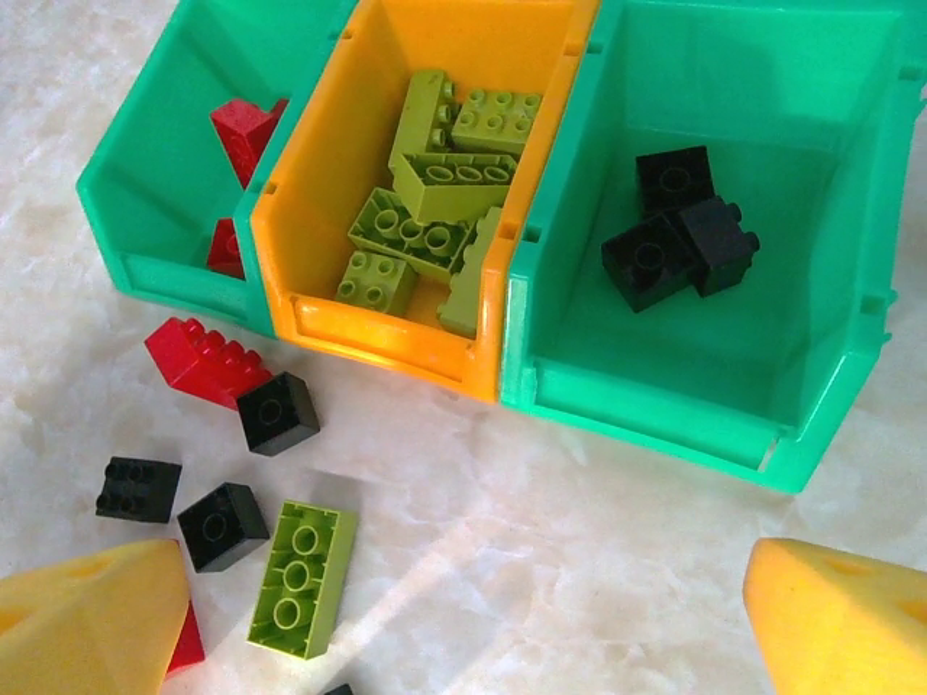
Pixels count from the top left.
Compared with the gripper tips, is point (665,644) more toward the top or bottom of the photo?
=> Point (665,644) is nearer the bottom of the photo than the gripper tips.
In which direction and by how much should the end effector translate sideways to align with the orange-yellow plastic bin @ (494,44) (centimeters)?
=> 1.6 cm to the right.
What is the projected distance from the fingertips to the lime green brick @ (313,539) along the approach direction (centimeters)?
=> That'd be 13.8 cm.
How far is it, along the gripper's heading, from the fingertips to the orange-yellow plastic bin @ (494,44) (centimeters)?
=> Roughly 25.3 cm ahead of the tips.
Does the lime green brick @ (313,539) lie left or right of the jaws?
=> It's left for the lime green brick @ (313,539).
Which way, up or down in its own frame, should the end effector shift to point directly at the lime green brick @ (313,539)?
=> You'd move down.
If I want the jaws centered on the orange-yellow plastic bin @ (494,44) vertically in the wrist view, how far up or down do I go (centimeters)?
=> Around 8.9 cm up, I think.
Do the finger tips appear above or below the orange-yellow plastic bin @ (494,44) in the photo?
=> In the photo, the finger tips are below the orange-yellow plastic bin @ (494,44).
